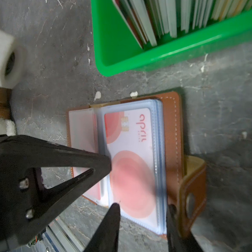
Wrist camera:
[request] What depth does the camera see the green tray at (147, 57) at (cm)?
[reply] around 6.8 cm
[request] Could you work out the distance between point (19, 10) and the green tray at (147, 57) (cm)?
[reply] around 38.1 cm
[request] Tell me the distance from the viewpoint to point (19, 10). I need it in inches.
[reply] around 12.6 in
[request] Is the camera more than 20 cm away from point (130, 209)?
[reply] no
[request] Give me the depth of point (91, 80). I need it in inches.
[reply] around 6.7 in
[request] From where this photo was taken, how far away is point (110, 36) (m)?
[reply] around 0.093 m
